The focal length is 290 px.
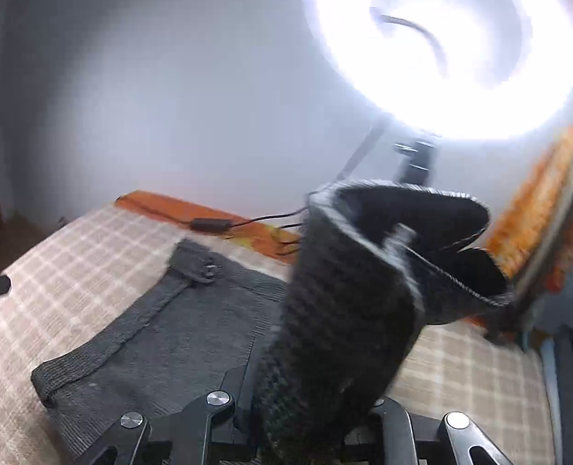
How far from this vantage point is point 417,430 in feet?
0.19

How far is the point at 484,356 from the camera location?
26.6 cm

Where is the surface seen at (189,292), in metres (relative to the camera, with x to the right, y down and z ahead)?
(-0.095, 0.057, 0.265)

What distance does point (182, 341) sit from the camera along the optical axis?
0.739 feet

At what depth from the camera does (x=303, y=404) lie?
2.22 inches

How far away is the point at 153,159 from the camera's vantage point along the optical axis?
46.7 centimetres

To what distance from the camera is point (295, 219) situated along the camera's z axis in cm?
39.9

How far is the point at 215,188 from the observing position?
0.44 metres

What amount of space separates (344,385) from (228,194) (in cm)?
40.8

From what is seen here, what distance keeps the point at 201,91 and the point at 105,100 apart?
25.3 cm

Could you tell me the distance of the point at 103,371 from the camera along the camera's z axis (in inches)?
6.96

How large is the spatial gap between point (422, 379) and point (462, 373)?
58 mm

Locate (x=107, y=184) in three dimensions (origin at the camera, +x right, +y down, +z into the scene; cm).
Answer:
(-40.7, -12.3, 56.2)

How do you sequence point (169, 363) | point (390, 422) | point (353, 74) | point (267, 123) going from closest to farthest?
1. point (390, 422)
2. point (169, 363)
3. point (353, 74)
4. point (267, 123)

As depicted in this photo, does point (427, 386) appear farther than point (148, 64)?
No

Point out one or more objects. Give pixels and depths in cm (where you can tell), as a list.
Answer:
- bedspread (56,281): 31.2 cm
- pants (342,319): 4.9 cm
- ring light (449,42)

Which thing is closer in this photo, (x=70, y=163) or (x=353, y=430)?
(x=353, y=430)

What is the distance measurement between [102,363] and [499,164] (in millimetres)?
472
